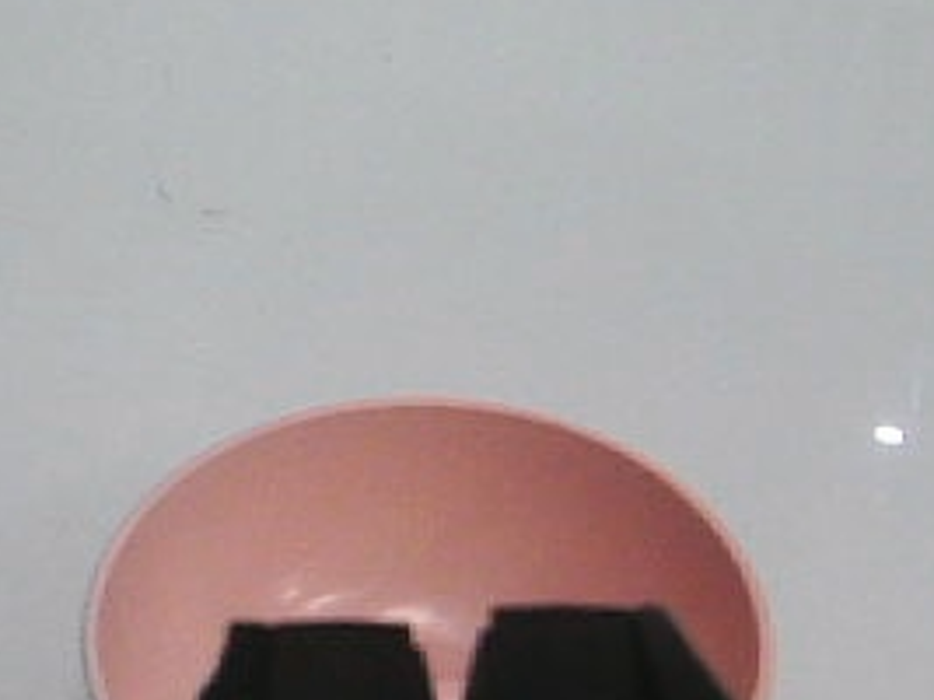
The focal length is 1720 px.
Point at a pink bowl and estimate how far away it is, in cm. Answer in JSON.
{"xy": [425, 516], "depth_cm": 40.2}
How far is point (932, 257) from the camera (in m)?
0.576
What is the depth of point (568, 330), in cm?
53.0
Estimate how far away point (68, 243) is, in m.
0.562
